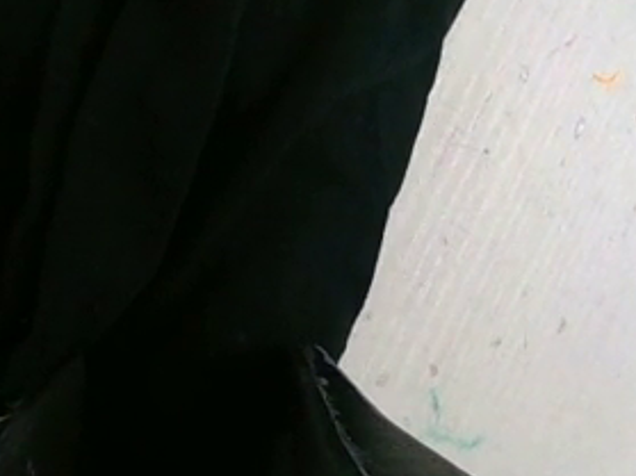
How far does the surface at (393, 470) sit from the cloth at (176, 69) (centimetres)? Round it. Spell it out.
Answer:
Eight centimetres.
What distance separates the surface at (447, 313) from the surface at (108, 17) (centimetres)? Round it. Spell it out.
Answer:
Eleven centimetres.
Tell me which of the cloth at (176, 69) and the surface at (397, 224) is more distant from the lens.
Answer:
The surface at (397, 224).
